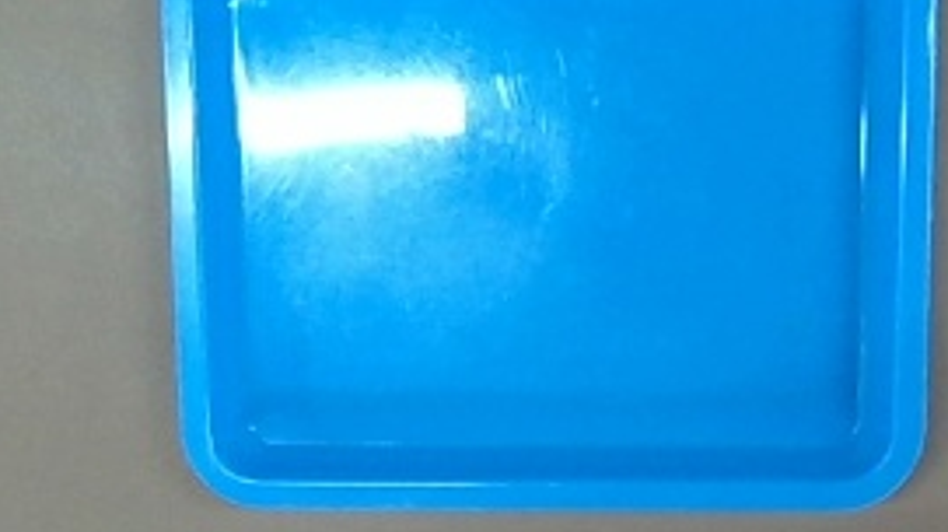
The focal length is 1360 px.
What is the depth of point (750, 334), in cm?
62.7
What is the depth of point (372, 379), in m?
0.635
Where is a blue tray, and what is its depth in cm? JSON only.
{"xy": [557, 183], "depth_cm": 61.9}
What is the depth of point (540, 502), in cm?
61.5
